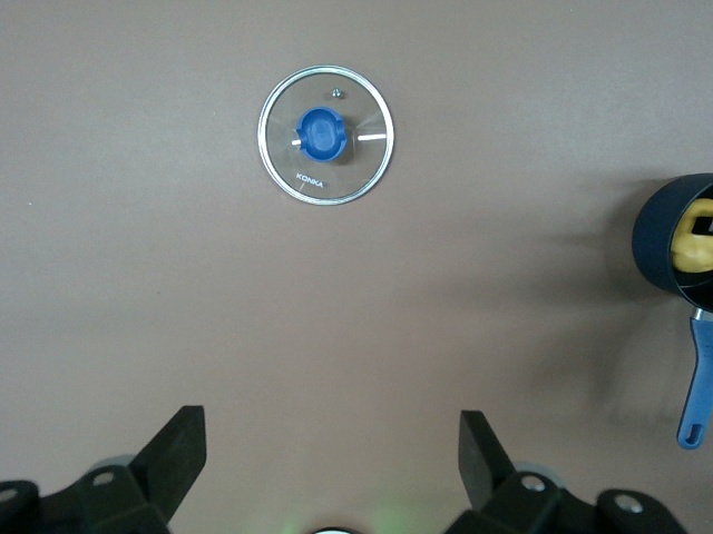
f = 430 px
Which is closest to the camera between the lid at column 328, row 137 and point column 478, row 365?
1. point column 478, row 365
2. the lid at column 328, row 137
2. the lid at column 328, row 137
what is distance of point column 546, row 268 to the camera
1. 58.6 cm
2. 16.7 cm
3. 31.3 cm
1. 58.6 cm
depth from camera for the pot at column 656, row 227
1. 78.9 cm
2. 120.9 cm
3. 51.5 cm
4. 185.2 cm
3. 51.5 cm
is point column 520, row 385 further away than 50 cm from cam
1. No
2. Yes
2. Yes
If you measured straight from the lid at column 328, row 137 to the pot at column 656, row 227 with a ruler, what would you get?
1. 40.8 cm
2. 87.1 cm
1. 40.8 cm
